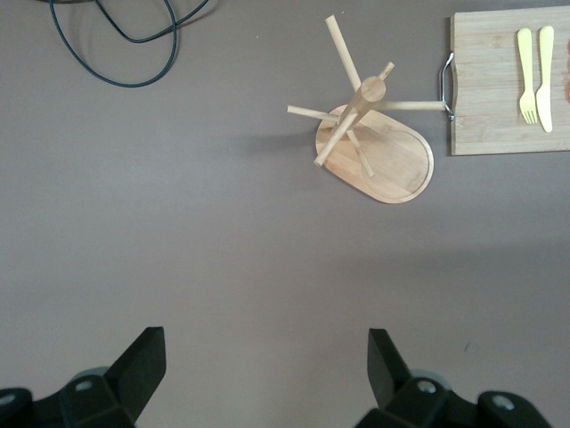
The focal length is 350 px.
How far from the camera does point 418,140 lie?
0.605m

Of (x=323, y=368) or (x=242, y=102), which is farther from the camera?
(x=323, y=368)

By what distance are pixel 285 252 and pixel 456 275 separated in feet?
1.046

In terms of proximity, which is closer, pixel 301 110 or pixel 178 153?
pixel 301 110

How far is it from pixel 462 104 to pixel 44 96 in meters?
0.742

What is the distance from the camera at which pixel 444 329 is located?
644 mm

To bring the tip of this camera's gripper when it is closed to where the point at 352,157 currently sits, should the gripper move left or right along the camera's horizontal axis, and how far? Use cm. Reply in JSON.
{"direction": "right", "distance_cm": 12.4}

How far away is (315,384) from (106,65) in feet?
2.311

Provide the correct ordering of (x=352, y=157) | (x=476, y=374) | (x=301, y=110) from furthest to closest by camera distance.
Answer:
(x=476, y=374) > (x=352, y=157) > (x=301, y=110)

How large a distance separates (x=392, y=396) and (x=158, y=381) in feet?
0.305

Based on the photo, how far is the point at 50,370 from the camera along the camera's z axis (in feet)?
2.189

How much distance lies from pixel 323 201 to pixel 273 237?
0.370ft

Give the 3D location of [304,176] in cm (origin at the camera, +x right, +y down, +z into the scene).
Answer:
(2.9, -7.4, 62.4)

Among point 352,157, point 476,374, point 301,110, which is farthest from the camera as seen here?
point 476,374

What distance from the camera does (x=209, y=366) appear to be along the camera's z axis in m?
0.660

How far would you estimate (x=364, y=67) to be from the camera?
23.81 inches

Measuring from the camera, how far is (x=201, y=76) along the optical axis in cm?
61.1

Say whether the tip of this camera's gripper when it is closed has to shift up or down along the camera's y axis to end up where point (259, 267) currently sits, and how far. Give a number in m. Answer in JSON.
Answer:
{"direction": "down", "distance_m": 0.030}

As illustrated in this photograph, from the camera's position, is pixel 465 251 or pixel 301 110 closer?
pixel 301 110

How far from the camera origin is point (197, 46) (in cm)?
60.7

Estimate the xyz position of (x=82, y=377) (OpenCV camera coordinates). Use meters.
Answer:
(-0.064, 0.050, 0.107)

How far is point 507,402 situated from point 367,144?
54.9 centimetres

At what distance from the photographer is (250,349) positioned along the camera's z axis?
65.5 cm

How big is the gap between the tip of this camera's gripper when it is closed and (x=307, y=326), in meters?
0.508

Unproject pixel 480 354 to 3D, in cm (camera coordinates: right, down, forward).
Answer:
(36.4, 25.8, 64.7)

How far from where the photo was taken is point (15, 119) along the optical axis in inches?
24.58

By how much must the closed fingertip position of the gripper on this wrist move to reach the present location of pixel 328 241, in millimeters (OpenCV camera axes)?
(84, -20, 469)
